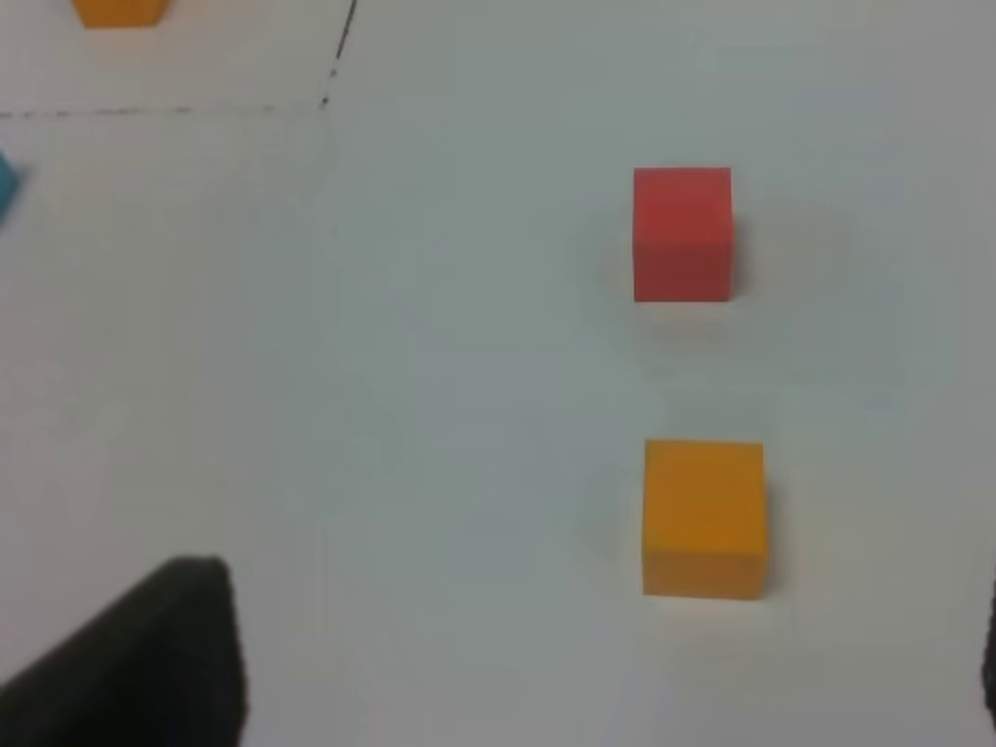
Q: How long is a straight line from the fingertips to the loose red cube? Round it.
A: About 31 cm.
